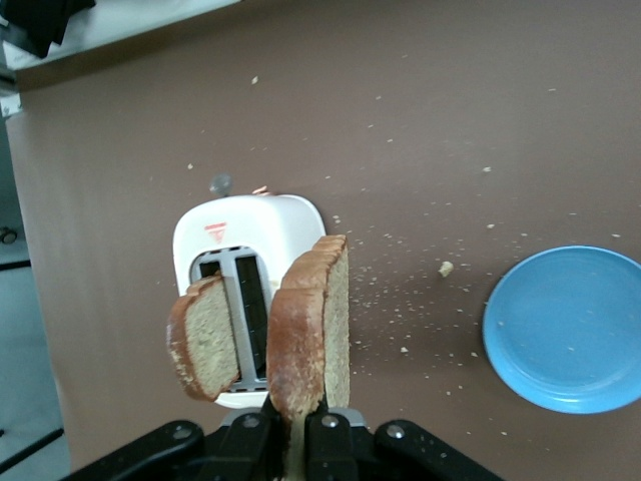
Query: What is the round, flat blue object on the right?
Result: A plate
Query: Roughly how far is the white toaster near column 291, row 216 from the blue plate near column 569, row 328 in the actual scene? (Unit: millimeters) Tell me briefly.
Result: Roughly 355 millimeters in a straight line.
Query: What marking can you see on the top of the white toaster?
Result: It has a small red printed marking that includes a triangle.
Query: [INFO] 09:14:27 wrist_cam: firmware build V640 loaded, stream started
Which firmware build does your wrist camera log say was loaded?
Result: The log says firmware build V640 was loaded.
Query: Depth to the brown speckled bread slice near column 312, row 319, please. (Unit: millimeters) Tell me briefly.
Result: 126 millimeters, roughly.
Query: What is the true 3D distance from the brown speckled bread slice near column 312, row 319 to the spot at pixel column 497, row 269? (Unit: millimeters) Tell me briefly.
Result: Estimated: 415 millimeters.
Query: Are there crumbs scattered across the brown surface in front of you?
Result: Yes, there are.
